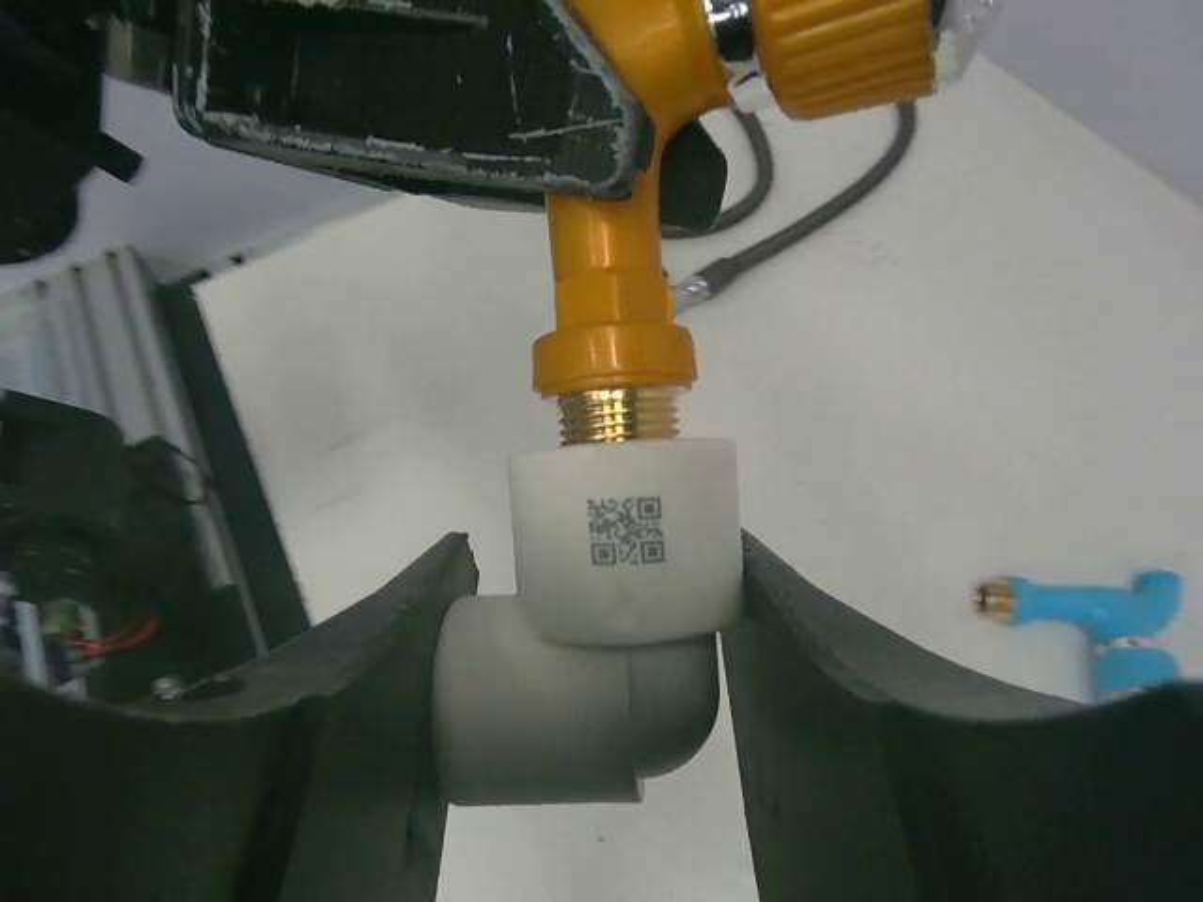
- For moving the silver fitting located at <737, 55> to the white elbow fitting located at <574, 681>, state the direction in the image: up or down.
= down
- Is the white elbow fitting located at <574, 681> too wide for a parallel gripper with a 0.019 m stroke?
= yes
